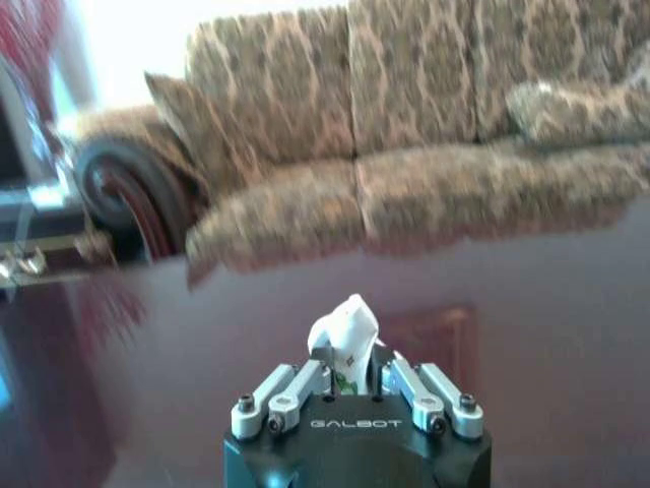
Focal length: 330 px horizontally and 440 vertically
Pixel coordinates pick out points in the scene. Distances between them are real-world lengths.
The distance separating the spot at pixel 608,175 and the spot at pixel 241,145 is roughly 1.13 m.
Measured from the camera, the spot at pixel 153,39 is 1.68 m away.
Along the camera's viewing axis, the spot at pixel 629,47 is 1.32 m out.
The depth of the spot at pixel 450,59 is 1.37 m.
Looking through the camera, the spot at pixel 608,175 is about 0.89 m away.
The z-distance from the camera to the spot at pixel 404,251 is 0.51 m.
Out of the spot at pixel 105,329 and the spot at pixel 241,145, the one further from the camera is the spot at pixel 241,145.
